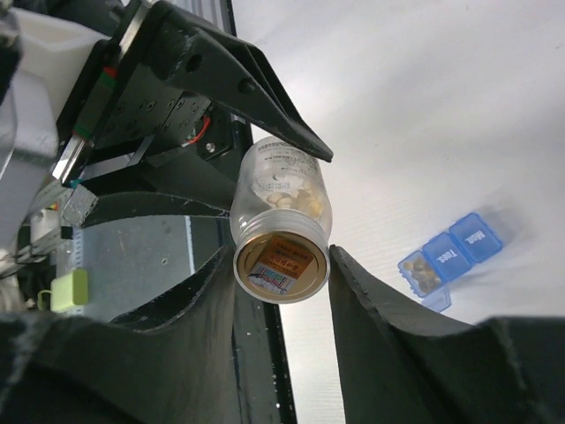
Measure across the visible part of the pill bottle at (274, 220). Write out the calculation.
Actual size ≈ 4.9 cm
Endpoints: (230, 220), (331, 220)
Size in the image = 331 - 230 = 101 px
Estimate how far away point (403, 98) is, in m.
0.370
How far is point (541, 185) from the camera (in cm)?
28.9
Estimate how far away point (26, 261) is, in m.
0.857
